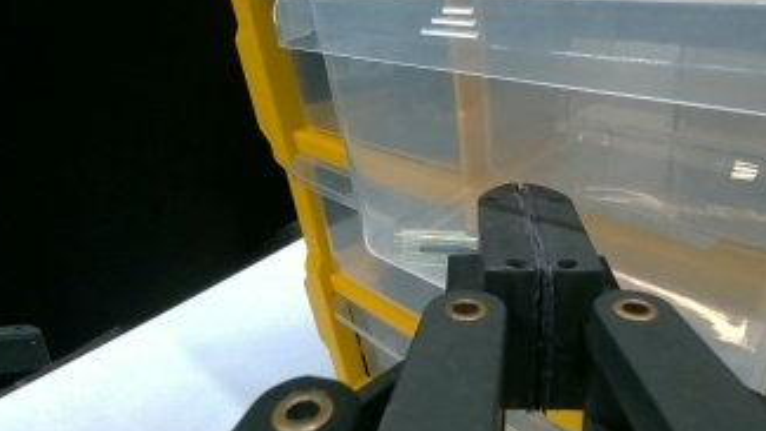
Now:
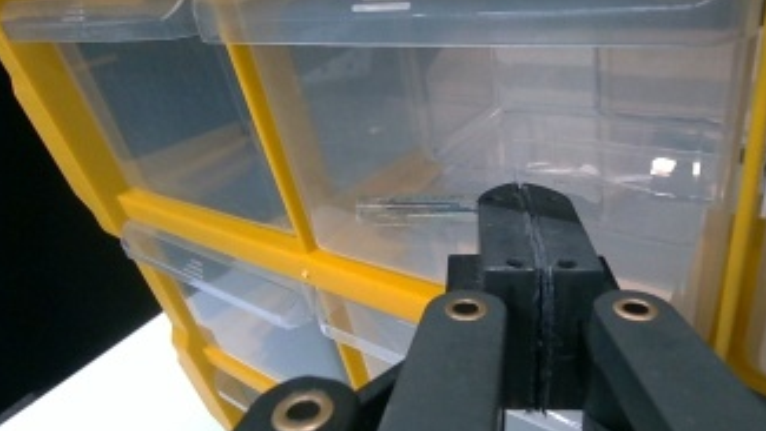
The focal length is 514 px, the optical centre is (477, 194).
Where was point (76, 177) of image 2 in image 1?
[266, 112]
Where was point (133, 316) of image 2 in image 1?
[240, 258]
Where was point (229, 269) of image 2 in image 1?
[390, 195]
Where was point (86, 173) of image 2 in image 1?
[277, 108]
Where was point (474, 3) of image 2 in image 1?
out of view
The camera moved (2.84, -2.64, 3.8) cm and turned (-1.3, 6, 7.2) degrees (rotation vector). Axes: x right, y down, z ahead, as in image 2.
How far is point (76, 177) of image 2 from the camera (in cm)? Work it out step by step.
In image 1: (266, 112)
Lens distortion: small
With the camera's turn undone = (266, 112) rotated by (1.3, -6, -7.2) degrees = (189, 128)
Parallax in x = 189 - 76 = 113 px
Pixels from centre = 189 - 477 = -288 px
Depth = (focal length · move right - pixels from centre · move ahead) / parallax = (514 · 2.84 - (-288) · 3.8) / 113 = (1459.76 - (-1094.4)) / 113 = 2554.16 / 113 = 22.6 cm
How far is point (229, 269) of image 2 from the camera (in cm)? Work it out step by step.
In image 1: (390, 195)
Lens distortion: small
With the camera's turn undone = (390, 195) rotated by (1.3, -6, -7.2) degrees = (334, 198)
Parallax in x = 334 - 229 = 105 px
Pixels from centre = 334 - 477 = -143 px
Depth = (focal length · move right - pixels from centre · move ahead) / parallax = (514 · 2.84 - (-143) · 3.8) / 105 = (1459.76 - (-543.4)) / 105 = 2003.16 / 105 = 19.1 cm
